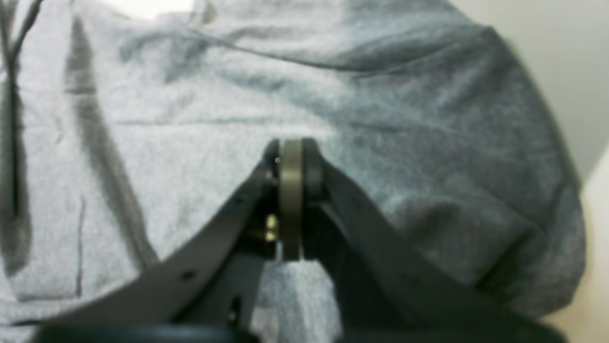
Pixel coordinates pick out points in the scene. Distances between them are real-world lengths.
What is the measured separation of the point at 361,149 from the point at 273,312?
0.12m

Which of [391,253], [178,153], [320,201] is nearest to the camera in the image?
[391,253]

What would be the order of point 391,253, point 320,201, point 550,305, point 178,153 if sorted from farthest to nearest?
1. point 178,153
2. point 550,305
3. point 320,201
4. point 391,253

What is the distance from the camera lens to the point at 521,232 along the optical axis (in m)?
0.16

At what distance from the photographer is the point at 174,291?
52 mm

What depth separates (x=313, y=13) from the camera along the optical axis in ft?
0.69

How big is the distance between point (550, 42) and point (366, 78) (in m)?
0.11

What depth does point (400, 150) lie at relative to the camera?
18.0 centimetres

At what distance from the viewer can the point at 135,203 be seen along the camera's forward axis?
206 mm

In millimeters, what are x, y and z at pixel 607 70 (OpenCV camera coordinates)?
(176, -58, 169)

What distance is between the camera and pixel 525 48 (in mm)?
179

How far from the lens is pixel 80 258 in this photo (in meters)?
0.20

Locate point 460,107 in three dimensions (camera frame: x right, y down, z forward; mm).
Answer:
(95, -39, 179)

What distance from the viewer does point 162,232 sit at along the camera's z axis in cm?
19.7

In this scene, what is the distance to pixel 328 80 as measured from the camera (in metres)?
0.20

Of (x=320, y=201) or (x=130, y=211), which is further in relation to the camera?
(x=130, y=211)

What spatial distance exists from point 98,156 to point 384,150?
21.6cm

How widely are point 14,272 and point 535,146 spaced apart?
1.230ft

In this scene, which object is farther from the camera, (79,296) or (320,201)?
(79,296)

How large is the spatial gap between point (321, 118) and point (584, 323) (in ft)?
0.59

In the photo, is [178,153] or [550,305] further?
[178,153]

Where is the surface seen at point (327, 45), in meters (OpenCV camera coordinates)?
(0.016, -0.088, 0.203)

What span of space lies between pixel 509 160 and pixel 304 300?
146mm
